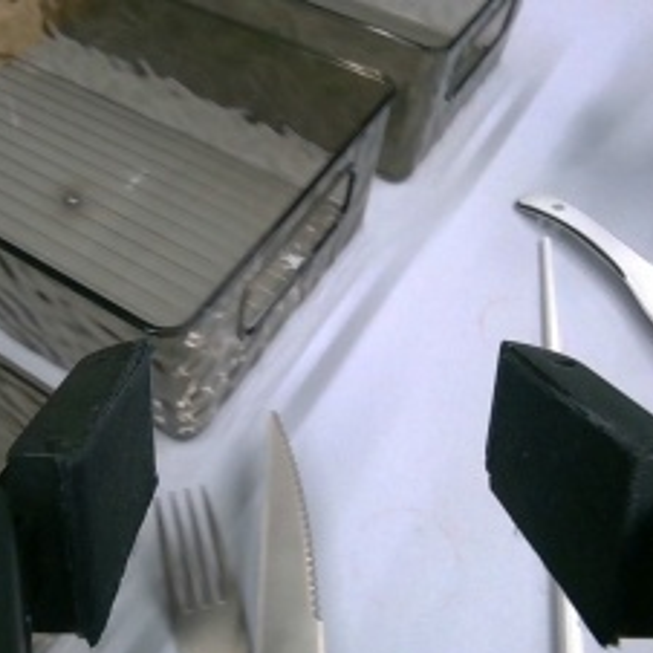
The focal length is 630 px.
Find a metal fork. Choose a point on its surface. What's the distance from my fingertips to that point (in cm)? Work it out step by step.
Where the fingertips would meet: at (322, 388), depth ≈ 11.4 cm
Metal fork: at (200, 593), depth ≈ 21.5 cm
Forward = object depth - fingertip depth = 21.5 - 11.4 = 10.1 cm
Right of the fingertips ≈ -3.3 cm
Down from the fingertips ≈ 7.7 cm
Total distance = √(forward² + right² + down²) = √(10.1² + (-3.3)² + 7.7²) = 13.1 cm
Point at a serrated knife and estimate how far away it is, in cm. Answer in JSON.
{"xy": [287, 576], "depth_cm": 20.4}
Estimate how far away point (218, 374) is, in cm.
23.0
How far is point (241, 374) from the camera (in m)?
0.256
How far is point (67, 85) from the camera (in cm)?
36.6
